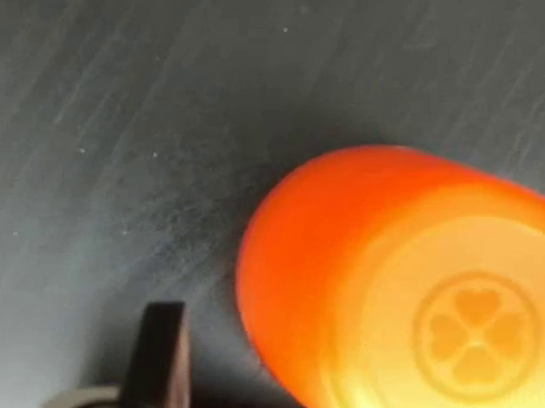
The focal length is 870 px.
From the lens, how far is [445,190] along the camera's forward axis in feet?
0.530

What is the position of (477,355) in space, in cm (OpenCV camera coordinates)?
(3.8, 2.8, 16.0)

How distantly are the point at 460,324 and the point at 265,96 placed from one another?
12.0cm

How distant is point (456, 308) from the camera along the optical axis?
0.159 m

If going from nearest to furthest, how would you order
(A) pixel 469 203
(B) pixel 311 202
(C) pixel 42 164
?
(A) pixel 469 203 < (B) pixel 311 202 < (C) pixel 42 164

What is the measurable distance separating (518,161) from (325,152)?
0.194ft

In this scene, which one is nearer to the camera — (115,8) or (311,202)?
(311,202)

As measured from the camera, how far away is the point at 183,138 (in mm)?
258

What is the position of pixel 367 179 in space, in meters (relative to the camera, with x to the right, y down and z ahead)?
(0.021, -0.005, 0.192)

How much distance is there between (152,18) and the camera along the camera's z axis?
0.839 ft

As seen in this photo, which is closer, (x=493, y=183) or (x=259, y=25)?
(x=493, y=183)

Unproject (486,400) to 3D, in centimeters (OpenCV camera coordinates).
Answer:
(3.9, 3.6, 15.9)

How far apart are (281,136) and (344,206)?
82 mm

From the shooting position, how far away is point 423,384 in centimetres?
15.8

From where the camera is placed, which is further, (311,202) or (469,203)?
(311,202)

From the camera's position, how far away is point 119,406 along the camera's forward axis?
11.8cm

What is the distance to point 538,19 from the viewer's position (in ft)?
0.878

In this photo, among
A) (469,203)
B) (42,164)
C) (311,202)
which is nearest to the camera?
(469,203)

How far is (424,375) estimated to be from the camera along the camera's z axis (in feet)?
0.519

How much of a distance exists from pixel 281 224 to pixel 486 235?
0.068 m

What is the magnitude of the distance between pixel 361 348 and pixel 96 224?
0.399 feet

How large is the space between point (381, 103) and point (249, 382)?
0.305 feet

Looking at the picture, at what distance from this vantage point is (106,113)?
0.837 ft
